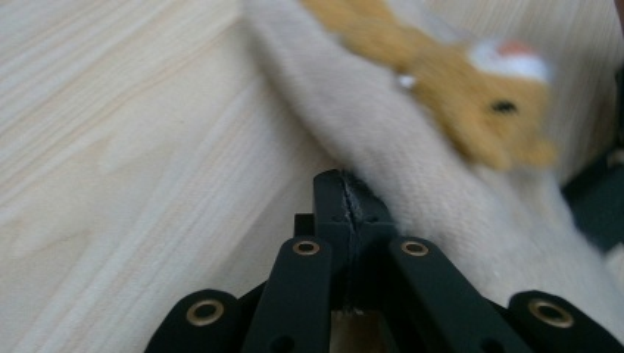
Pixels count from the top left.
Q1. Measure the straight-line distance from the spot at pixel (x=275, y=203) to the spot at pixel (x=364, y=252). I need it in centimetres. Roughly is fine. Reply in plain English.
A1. Straight-line distance, the spot at pixel (x=275, y=203) to the spot at pixel (x=364, y=252): 5 cm.

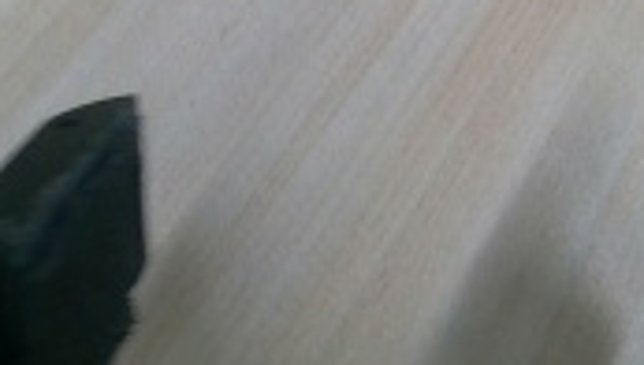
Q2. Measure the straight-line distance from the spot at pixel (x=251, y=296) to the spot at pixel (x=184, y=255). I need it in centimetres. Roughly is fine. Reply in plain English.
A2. Straight-line distance, the spot at pixel (x=251, y=296) to the spot at pixel (x=184, y=255): 1 cm.

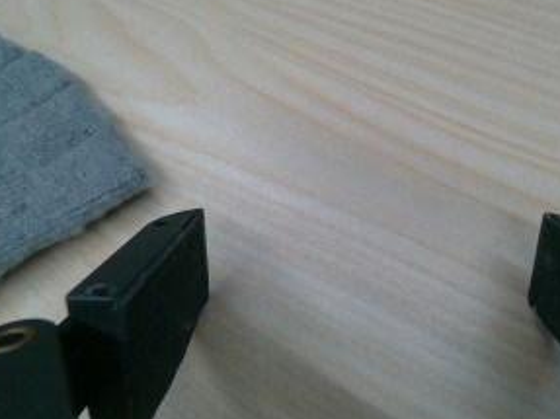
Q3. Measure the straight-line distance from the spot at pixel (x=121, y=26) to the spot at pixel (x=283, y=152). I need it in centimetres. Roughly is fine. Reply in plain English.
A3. Straight-line distance, the spot at pixel (x=121, y=26) to the spot at pixel (x=283, y=152): 8 cm.

